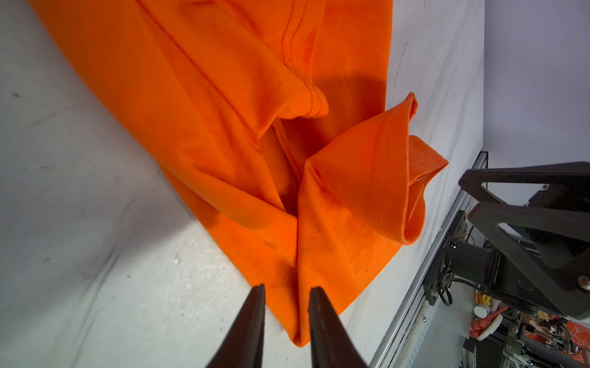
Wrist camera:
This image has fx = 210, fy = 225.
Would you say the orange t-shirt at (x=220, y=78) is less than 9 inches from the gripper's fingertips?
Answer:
Yes.
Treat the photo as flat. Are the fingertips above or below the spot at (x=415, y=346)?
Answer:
Above.
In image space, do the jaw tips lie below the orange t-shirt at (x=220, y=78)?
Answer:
Yes.
